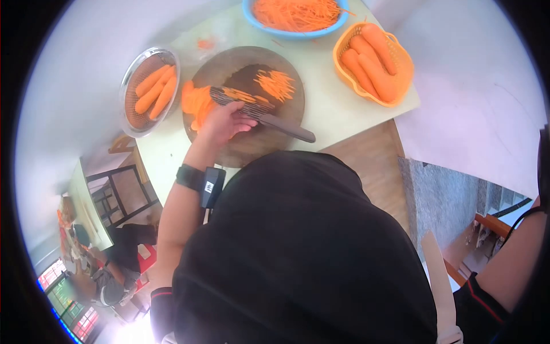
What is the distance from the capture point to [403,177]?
1.217 m

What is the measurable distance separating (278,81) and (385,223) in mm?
395

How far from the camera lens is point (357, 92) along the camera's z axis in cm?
37.1

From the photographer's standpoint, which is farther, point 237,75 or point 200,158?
point 237,75

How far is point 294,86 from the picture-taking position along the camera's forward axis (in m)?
0.415

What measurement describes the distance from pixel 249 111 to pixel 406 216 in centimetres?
162.5

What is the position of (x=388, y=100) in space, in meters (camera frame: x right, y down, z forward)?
(0.284, -0.187, 0.396)

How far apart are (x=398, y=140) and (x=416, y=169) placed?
0.277m

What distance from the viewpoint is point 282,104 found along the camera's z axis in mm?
434

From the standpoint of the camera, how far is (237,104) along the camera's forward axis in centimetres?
32.8

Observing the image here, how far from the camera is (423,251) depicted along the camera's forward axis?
1.229 meters

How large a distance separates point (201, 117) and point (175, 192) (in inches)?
8.09

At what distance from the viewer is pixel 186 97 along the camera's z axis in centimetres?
39.8

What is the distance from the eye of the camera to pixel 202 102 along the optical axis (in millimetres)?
384

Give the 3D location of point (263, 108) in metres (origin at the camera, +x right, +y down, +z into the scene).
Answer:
(-0.048, -0.137, 0.382)

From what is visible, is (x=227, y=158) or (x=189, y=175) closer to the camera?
(x=189, y=175)

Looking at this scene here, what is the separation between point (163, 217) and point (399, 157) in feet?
4.910

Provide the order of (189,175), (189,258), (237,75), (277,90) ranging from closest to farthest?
(189,258), (189,175), (277,90), (237,75)

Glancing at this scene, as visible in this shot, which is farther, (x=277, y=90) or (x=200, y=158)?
(x=277, y=90)

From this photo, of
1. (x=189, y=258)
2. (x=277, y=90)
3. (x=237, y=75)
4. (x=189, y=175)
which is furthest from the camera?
(x=237, y=75)

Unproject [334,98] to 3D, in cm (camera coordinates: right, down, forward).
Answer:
(13.4, -18.8, 43.1)

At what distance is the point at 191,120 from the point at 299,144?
30.6 centimetres

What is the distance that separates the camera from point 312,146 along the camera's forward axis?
1.569ft
